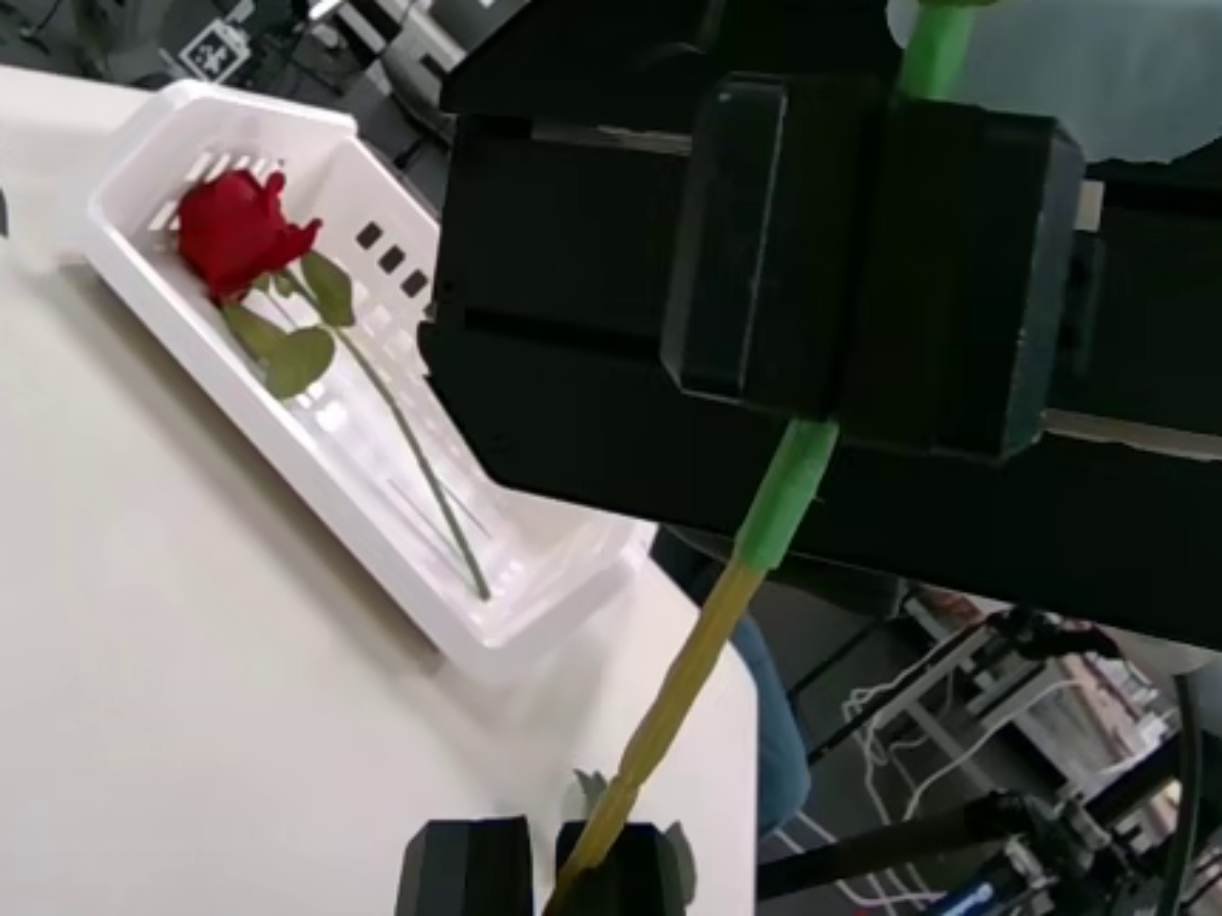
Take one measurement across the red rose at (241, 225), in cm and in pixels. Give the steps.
Actual size ~ 6.7 cm
Edges: (187, 263), (279, 201)
Size in the image = sqrt((279 - 187)**2 + (263 - 201)**2) = 111 px
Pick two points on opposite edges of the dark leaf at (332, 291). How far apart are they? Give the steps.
Actual size ~ 5.1 cm
Edges: (316, 253), (347, 326)
Size in the image = sqrt((347 - 316)**2 + (326 - 253)**2) = 79 px
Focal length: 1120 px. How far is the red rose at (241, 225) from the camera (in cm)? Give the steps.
Depth = focal length * actual size / size in the image = 1120 * 6.7 / 111 = 67.6 cm
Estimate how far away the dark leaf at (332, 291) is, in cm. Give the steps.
Depth = focal length * actual size / size in the image = 1120 * 5.1 / 79 = 72.3 cm
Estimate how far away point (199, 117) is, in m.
0.64
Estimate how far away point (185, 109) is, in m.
0.62
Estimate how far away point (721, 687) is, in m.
0.89
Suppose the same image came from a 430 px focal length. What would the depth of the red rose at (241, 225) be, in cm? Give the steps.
Depth = focal length * actual size / size in the image = 430 * 6.7 / 111 = 26.0 cm
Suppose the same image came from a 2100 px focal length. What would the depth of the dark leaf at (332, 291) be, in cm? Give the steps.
Depth = focal length * actual size / size in the image = 2100 * 5.1 / 79 = 135.6 cm
